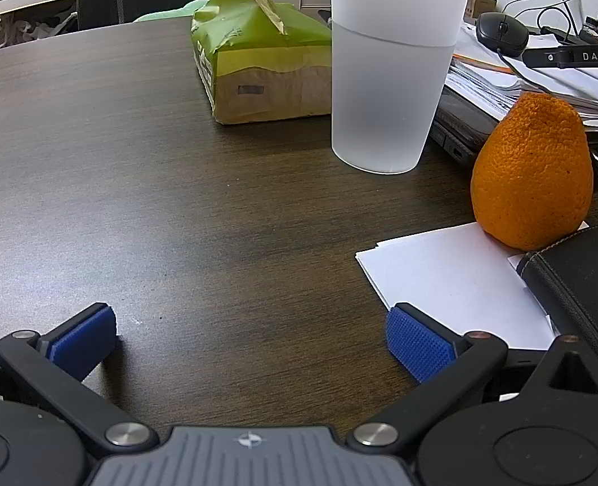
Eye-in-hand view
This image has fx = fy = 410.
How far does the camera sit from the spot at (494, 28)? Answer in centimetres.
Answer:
Its depth is about 37.0 centimetres.
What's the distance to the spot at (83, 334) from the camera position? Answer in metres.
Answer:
About 0.105 metres.
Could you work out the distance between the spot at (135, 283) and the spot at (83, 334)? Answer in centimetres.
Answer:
I'd say 6.0 centimetres.
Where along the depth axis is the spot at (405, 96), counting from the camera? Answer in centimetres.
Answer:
20.2 centimetres or so.
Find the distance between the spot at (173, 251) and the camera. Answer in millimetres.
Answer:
180 millimetres, roughly.
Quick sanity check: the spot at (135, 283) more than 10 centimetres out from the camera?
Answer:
Yep.
